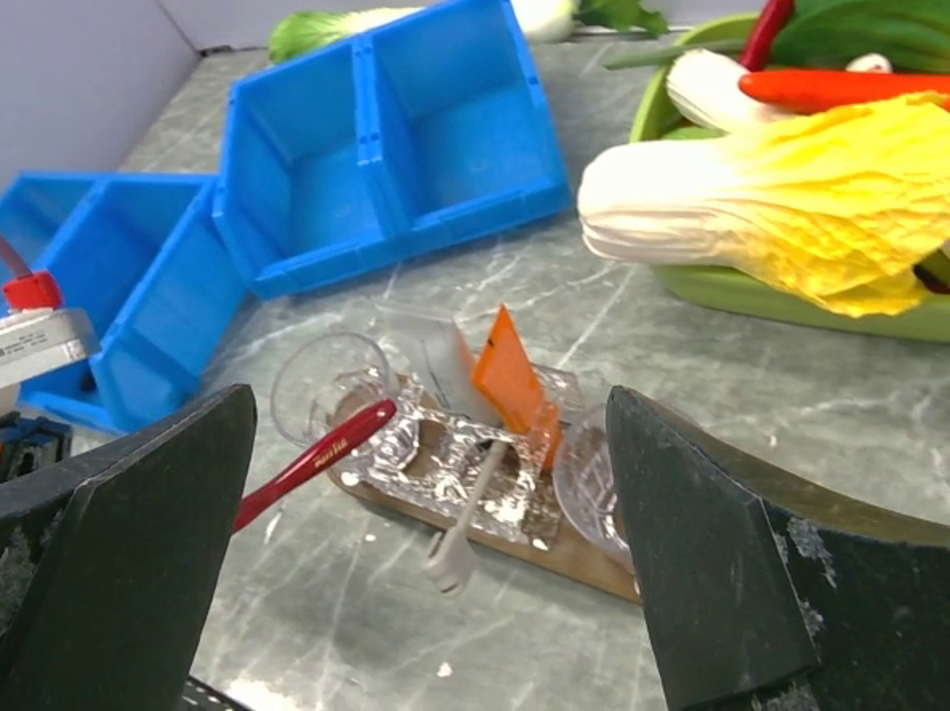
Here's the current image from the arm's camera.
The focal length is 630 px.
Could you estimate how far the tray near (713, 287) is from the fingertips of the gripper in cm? 34.6 cm
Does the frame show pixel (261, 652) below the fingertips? yes
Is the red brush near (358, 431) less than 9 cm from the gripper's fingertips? no
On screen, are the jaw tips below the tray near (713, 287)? yes
